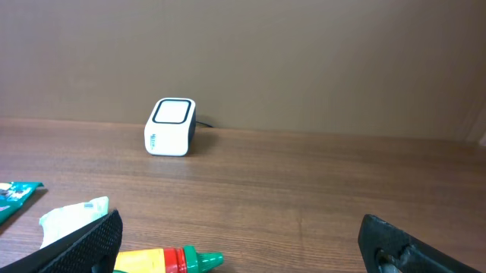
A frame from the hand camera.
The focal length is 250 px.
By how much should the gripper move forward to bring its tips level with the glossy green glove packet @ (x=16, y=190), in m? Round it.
0.23 m
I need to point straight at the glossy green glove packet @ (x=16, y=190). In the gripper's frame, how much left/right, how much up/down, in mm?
341 mm to the left / 158 mm down
